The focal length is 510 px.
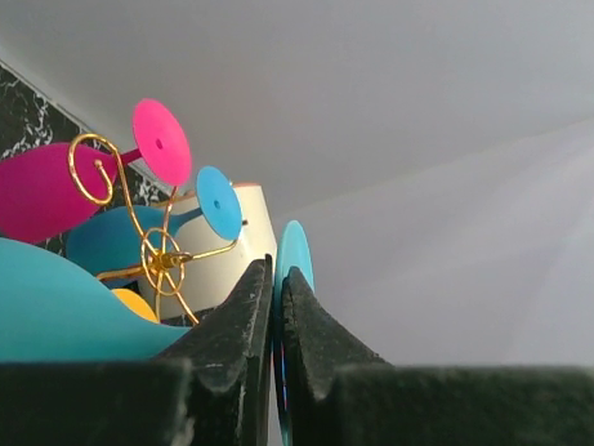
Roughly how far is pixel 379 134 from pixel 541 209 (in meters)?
0.333

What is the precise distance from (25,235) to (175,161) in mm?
153

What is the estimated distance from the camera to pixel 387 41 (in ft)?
2.690

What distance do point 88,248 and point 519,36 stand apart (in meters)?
0.747

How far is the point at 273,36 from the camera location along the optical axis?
792 millimetres

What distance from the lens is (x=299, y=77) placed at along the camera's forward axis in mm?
869

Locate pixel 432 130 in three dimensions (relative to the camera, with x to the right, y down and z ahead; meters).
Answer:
(0.270, -0.185, 1.010)

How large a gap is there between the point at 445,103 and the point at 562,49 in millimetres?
210

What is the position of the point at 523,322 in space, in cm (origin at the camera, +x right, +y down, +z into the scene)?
(38.0, 16.7, 85.6)

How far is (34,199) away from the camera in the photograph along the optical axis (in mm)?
420

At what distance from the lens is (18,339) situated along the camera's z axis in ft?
0.480

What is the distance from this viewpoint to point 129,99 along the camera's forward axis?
863mm

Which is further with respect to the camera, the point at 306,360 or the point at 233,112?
the point at 233,112

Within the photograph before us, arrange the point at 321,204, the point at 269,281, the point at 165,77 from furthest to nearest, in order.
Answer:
the point at 321,204 → the point at 165,77 → the point at 269,281

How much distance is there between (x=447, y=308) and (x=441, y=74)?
420mm

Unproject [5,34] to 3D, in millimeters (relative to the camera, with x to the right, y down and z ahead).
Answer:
(-432, -280, 722)

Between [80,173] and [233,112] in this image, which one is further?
[233,112]

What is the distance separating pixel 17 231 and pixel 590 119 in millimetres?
1020

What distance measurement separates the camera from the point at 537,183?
3.185 ft

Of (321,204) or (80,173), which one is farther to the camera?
(321,204)

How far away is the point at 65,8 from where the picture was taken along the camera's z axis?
702mm

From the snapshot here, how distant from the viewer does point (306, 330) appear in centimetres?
9.3

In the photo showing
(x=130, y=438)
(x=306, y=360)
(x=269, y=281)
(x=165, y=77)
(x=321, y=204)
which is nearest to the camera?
(x=130, y=438)
